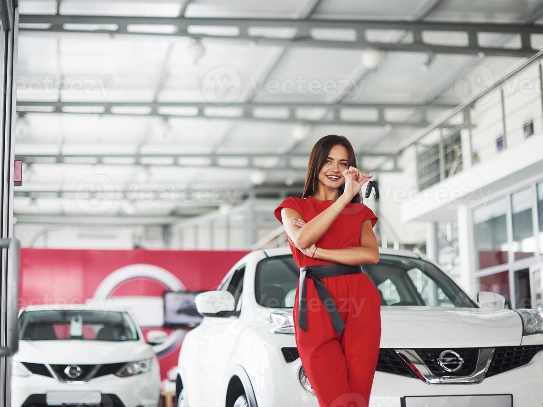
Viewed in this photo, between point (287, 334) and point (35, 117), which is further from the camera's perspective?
point (35, 117)

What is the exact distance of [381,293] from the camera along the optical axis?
469 cm

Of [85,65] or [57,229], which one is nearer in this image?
[85,65]

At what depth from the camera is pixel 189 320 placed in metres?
13.3

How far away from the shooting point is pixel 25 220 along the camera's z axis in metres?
27.7

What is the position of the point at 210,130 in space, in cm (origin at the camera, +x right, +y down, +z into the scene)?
(-143, -172, 1738)

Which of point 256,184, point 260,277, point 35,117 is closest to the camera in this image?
point 260,277

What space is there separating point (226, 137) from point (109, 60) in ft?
17.9

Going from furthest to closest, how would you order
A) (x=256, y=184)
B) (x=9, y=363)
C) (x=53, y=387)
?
(x=256, y=184) → (x=53, y=387) → (x=9, y=363)

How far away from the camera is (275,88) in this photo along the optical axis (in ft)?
46.8

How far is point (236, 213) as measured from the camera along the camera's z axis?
25.2 meters

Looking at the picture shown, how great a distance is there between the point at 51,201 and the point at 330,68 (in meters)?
15.0

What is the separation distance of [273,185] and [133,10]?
13113 millimetres

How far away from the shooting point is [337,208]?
2.72m

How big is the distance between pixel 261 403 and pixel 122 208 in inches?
941

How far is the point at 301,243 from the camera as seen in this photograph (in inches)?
109

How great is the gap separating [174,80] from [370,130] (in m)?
6.09

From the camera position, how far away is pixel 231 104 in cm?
1531

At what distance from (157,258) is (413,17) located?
630 centimetres

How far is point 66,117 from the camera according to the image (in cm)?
1610

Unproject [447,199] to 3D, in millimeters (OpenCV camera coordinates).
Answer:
(2983, -60, 12530)

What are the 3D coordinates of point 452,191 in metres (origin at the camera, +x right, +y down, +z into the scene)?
(3.02, -0.20, 12.34)
